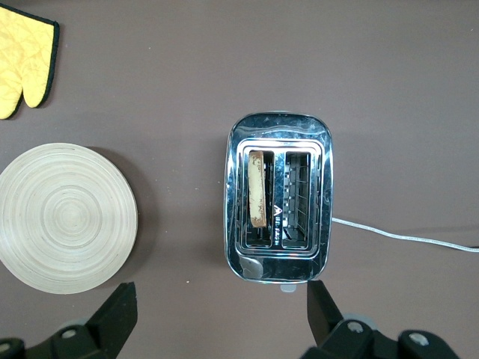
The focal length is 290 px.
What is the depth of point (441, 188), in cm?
57.8
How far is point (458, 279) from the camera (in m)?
0.582
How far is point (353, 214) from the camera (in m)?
0.587
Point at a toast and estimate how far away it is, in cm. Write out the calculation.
Position in the image: (256, 199)
Endpoints: (255, 151), (258, 227)
Size in pixels = √((258 - 255)² + (227 - 151)²) = 76 px
Real size ≈ 10.3 cm
Depth = focal length · real size / size in pixels = 290 · 10.3 / 76 = 39.3 cm
